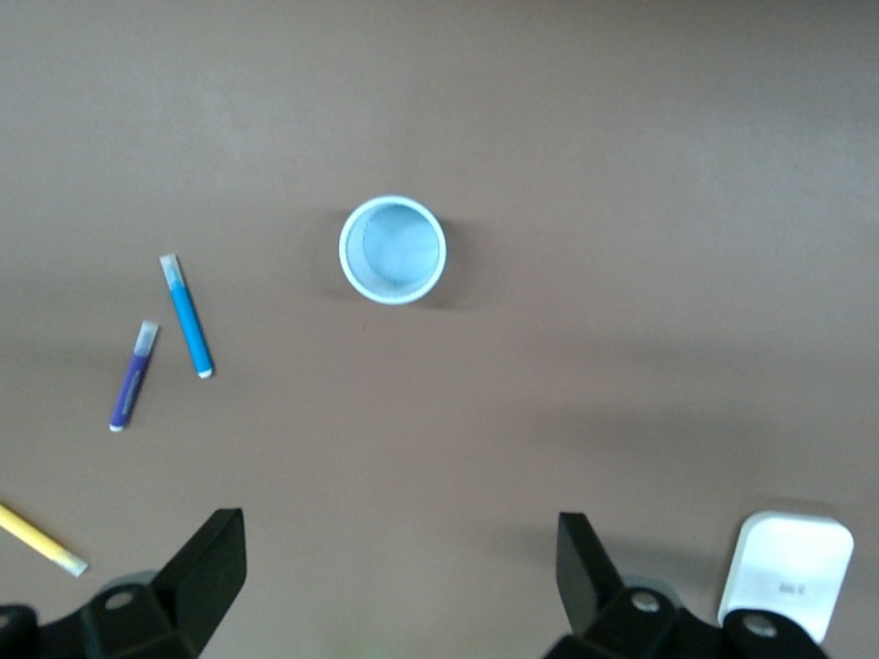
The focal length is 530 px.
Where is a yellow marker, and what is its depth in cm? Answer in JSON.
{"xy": [25, 532], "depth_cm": 62.0}
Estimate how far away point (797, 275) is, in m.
0.542
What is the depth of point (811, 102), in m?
0.506
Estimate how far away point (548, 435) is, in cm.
58.6
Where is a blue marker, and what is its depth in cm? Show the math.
Pixel: (181, 298)
Opposite edges: (167, 256), (207, 376)
Span in the image = sqrt((207 - 167)**2 + (376 - 256)**2) = 126 px
Physical span ~ 13.3 cm
Depth = focal length * physical span / span in the image = 530 * 13.3 / 126 = 55.9 cm
